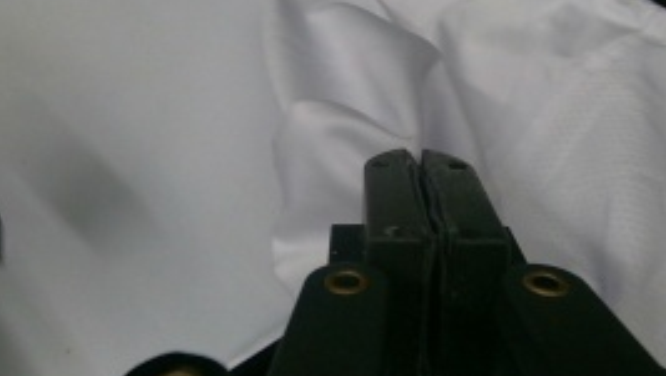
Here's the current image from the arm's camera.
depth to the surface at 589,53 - 19 cm
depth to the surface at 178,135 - 21 cm
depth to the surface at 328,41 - 18 cm
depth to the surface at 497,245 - 7 cm
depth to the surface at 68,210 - 21 cm
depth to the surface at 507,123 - 19 cm
